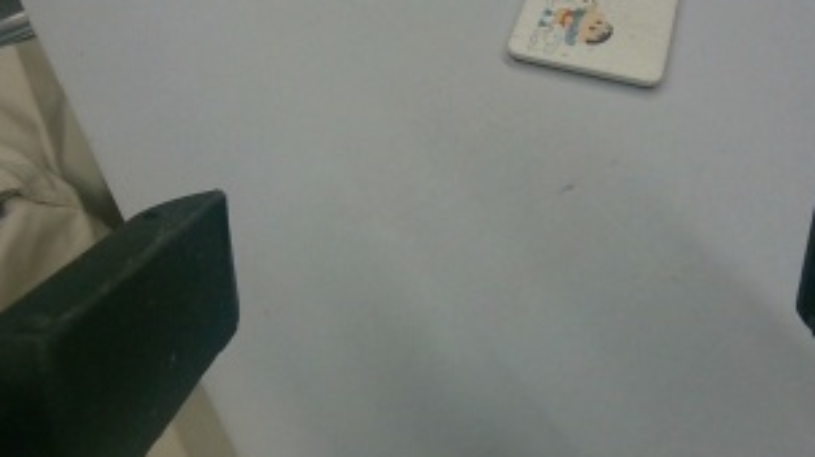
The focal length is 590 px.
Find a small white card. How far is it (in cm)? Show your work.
Pixel: (598, 14)
Endpoints: (525, 6), (667, 37)
Size in pixels = sqrt((667 - 525)^2 + (37 - 6)^2) = 145 px
Actual size ≈ 5.5 cm
Distance from the camera = focal length * actual size / size in pixels = 590 * 5.5 / 145 = 22.4 cm
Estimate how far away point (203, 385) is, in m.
0.16
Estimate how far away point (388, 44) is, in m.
0.23
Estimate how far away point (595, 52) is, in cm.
21.6
